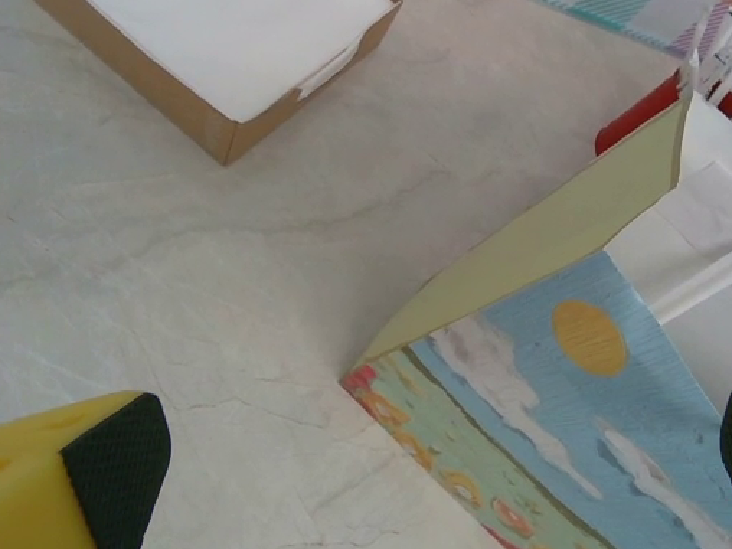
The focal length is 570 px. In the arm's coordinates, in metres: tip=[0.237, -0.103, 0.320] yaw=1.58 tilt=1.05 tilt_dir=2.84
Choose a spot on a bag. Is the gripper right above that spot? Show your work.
Bag: at (592, 421)
Going straight down, the gripper lands at: (198, 500)
Error right in the image ≈ 0.113 m
Error up in the image ≈ 0.021 m
Image right, in the arm's axes = (cos(yaw), sin(yaw)) = (cos(1.58), sin(1.58)) = (-0.009, 1.000)
Image up, in the arm's axes = (-sin(yaw), cos(yaw)) = (-1.000, -0.009)
Move = error right × image right + error up × image up = 0.113 × (-0.009, 1.000) + 0.021 × (-1.000, -0.009) = (-0.022, 0.113) m
New position = tip + move = (0.237, -0.103) + (-0.022, 0.113) = (0.215, 0.010) m
Distance to move = √((-0.022)² + 0.113²) = 0.115 m
Lined up (within 0.02 m)? 0.115 ≥ 0.02, so no
